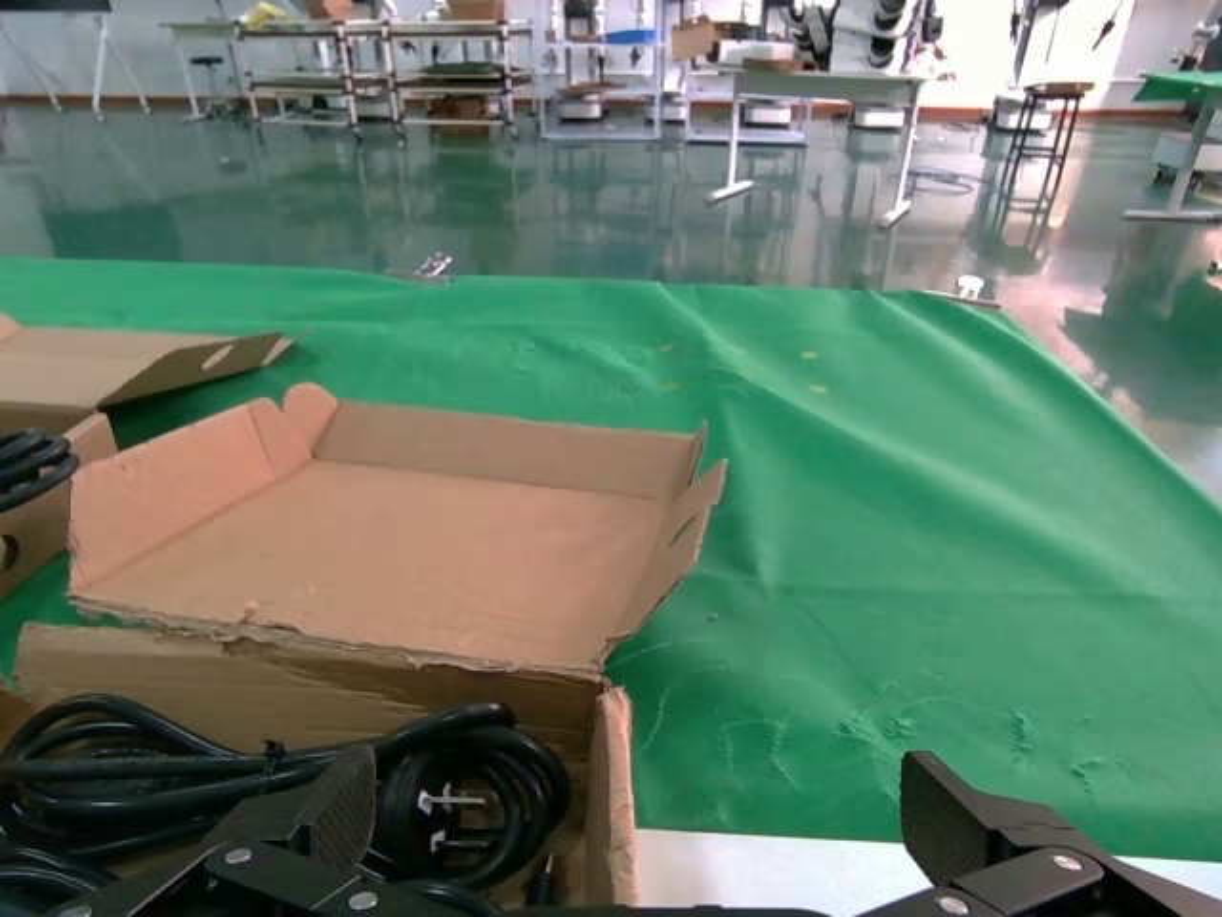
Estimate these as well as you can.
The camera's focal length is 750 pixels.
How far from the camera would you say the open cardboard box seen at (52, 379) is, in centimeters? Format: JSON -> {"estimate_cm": 50.1}
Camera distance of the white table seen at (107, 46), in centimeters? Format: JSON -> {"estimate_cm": 506.2}
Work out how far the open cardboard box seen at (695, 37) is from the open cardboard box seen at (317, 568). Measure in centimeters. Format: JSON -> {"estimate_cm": 334.2}
